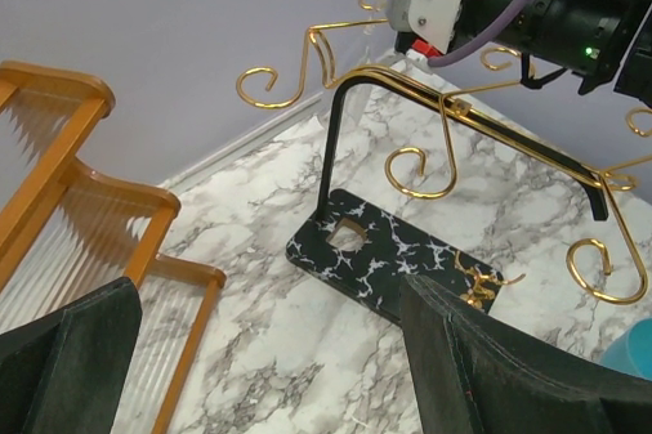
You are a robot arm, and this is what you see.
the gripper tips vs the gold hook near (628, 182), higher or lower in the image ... Lower.
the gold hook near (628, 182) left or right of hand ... Right.
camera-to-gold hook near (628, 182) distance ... 0.414 m.
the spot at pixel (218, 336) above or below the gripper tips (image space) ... Below.
